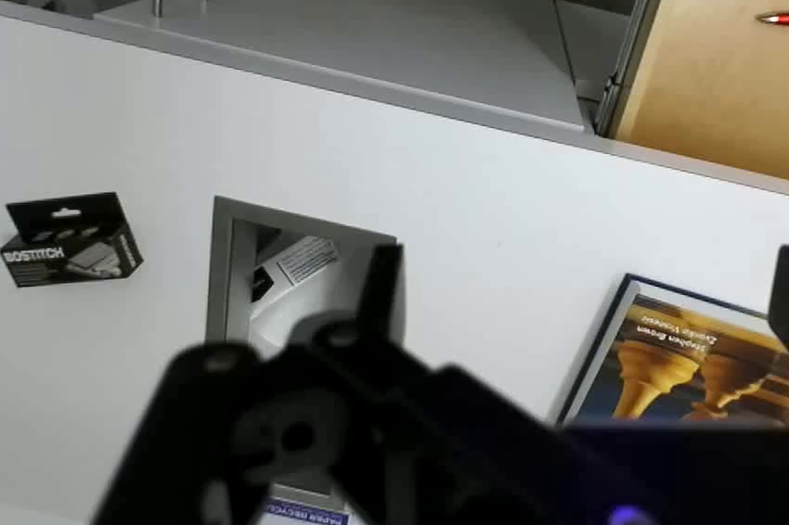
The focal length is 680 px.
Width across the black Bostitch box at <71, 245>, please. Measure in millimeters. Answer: about 75 millimeters
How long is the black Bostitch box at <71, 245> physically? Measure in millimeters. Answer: about 109 millimeters
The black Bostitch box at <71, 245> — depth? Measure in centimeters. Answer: about 60 centimeters
